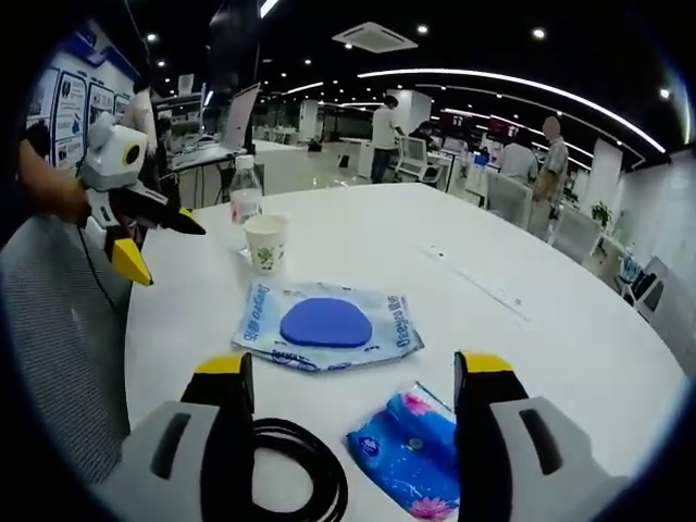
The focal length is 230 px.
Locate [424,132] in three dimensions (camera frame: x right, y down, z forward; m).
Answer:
(1.049, -1.815, 2.879)

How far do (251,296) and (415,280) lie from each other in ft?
0.886

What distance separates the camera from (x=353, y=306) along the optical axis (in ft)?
0.987

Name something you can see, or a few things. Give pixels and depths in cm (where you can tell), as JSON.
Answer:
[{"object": "wipes pack", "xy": [326, 323], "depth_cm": 27.2}, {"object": "grey mesh chair", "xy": [54, 359]}, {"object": "cable", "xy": [294, 468]}, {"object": "table", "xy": [435, 261], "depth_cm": 45.6}]

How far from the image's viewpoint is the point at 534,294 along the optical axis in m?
0.386

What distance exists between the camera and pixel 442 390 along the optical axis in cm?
21.2

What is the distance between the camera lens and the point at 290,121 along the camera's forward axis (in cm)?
523.1

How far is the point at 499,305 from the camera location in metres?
0.351

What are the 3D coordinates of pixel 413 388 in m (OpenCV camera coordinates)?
(0.067, 0.144, 0.215)

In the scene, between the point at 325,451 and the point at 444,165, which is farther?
the point at 444,165

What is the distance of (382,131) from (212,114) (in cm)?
385.9

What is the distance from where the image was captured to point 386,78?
465.4 centimetres

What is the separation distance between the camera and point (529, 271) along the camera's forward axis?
474 millimetres

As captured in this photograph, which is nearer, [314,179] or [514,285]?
[514,285]

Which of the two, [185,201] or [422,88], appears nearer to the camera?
[185,201]

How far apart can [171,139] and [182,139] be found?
26.3 cm

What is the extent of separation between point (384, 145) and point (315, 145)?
2.564 metres

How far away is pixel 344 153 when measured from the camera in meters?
5.107
